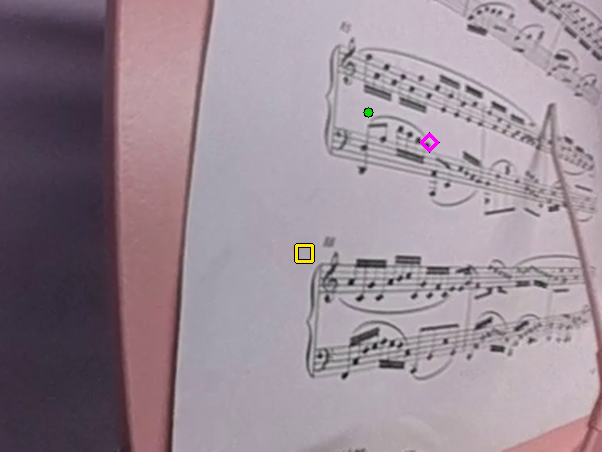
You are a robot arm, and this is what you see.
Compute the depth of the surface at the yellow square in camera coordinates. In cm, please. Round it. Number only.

11

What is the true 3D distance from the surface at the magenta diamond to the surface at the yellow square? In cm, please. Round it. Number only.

5

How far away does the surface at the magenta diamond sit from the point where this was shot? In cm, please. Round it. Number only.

13

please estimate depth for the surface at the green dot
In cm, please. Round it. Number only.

12

